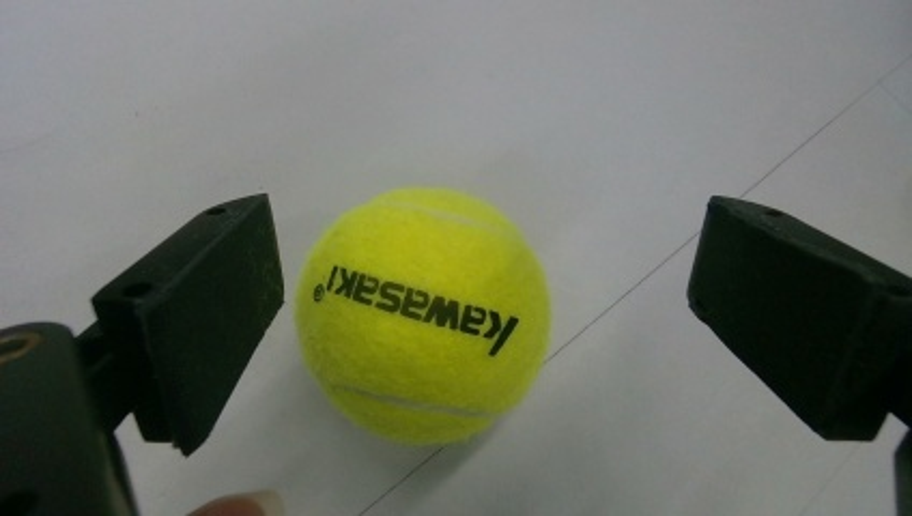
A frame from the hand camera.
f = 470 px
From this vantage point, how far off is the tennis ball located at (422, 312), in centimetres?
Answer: Approximately 9.6 cm.
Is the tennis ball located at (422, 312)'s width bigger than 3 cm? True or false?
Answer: True.
